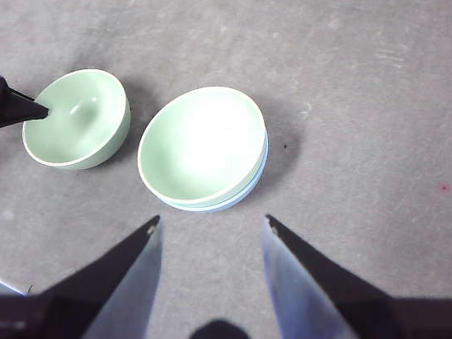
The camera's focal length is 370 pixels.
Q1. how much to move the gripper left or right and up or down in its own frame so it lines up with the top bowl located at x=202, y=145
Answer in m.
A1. To center the top bowl located at x=202, y=145 on the tool axis, the gripper moves 0.012 m to the left and 0.076 m down.

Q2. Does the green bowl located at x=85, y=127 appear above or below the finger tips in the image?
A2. In the image, the green bowl located at x=85, y=127 is above the finger tips.

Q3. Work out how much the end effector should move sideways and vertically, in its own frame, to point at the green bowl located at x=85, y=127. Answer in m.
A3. You'd move 0.172 m to the left and 0.077 m down.

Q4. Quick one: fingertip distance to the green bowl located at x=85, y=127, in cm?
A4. The green bowl located at x=85, y=127 is 41.1 cm away.

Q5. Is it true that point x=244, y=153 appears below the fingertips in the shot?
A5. No.

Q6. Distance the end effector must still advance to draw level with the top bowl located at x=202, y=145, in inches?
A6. About 11.5 in along the axis.

